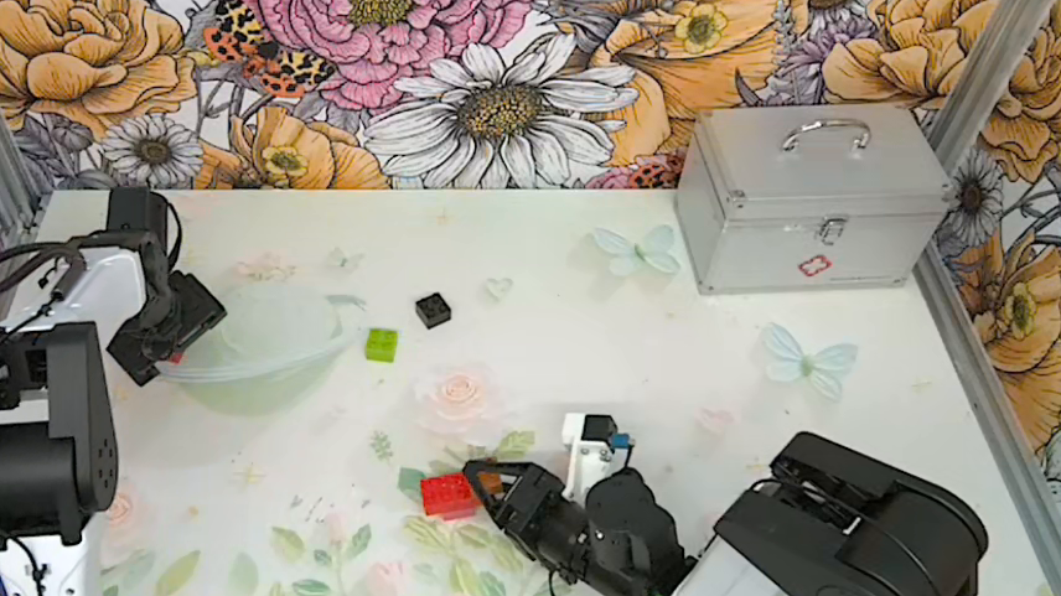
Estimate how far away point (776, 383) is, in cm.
106.4
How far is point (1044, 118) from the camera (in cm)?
103.1
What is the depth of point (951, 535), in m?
0.537
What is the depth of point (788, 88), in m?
1.154
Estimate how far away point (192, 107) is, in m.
1.163
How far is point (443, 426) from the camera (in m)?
1.025
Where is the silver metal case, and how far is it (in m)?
(810, 197), 1.053 m
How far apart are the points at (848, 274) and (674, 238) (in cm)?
20.9
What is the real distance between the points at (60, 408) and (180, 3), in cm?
59.9
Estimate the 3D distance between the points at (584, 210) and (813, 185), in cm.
31.1
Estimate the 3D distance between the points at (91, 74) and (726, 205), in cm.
76.1
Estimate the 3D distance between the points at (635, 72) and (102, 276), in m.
0.683
